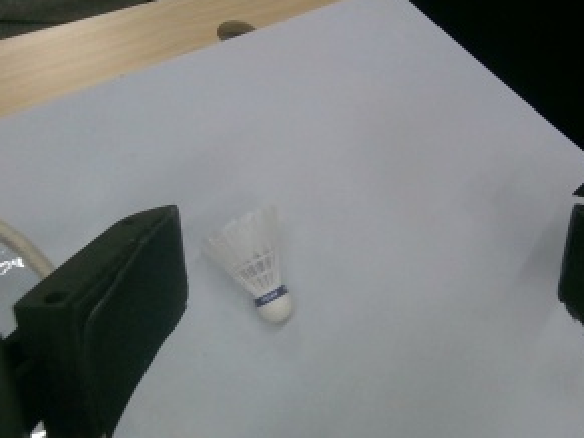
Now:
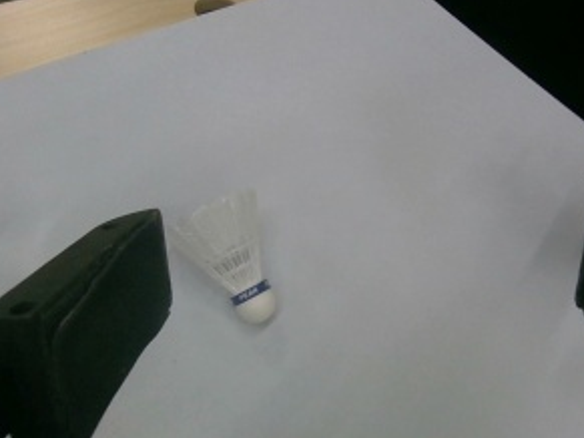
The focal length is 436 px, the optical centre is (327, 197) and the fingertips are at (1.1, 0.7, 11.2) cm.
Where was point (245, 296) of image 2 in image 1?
[266, 299]
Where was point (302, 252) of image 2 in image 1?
[314, 260]
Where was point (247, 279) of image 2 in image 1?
[268, 284]
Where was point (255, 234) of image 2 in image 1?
[276, 244]
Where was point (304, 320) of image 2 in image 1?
[316, 321]
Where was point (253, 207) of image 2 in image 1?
[274, 221]
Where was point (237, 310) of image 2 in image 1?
[259, 311]
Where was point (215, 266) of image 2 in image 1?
[241, 272]
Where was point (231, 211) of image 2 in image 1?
[256, 225]
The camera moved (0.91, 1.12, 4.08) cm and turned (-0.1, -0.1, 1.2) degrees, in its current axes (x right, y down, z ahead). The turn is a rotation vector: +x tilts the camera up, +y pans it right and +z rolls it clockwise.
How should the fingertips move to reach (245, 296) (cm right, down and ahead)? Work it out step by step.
Same point in image 1: (266, 299)
Lens distortion: small
With the camera's turn undone = (266, 299) rotated by (0.1, 0.1, -1.2) degrees = (269, 299)
Parallax in x = 269 - 245 = 24 px
Pixels from centre = 269 - 327 = -58 px
Depth = (focal length * move right - pixels from centre * move ahead) / parallax = (436 * 0.91 - (-58) * 4.08) / 24 = (396.76 - (-236.64)) / 24 = 633.4 / 24 = 26.4 cm
Right of the camera = (x - centre x) * depth / focal length = (245 - 327) * 26.4 / 436 = -5.0 cm
Down from the camera = (y - centre y) * depth / focal length = (296 - 197) * 26.4 / 436 = 6.0 cm
Offset = (right, down, depth) - fingertips = (-5.0, 6.0, 26.4) - (1.1, 0.7, 11.2) = (-6.1, 5.3, 15.2) cm
Between the fingers? no
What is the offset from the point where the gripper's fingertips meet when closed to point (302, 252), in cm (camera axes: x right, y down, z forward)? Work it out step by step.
Same point in image 1: (314, 260)
Lens distortion: small
With the camera's turn undone = (314, 260) rotated by (0.1, 0.1, -1.2) degrees = (316, 259)
Parallax in x = 316 - 302 = 14 px
Pixels from centre = 316 - 327 = -11 px
Depth = (focal length * move right - pixels from centre * move ahead) / parallax = (436 * 0.91 - (-11) * 4.08) / 14 = (396.76 - (-44.88)) / 14 = 441.64 / 14 = 31.5 cm
Right of the camera = (x - centre x) * depth / focal length = (302 - 327) * 31.5 / 436 = -1.8 cm
Down from the camera = (y - centre y) * depth / focal length = (252 - 197) * 31.5 / 436 = 4.0 cm
Offset = (right, down, depth) - fingertips = (-1.8, 4.0, 31.5) - (1.1, 0.7, 11.2) = (-2.9, 3.3, 20.3) cm
Between the fingers? no
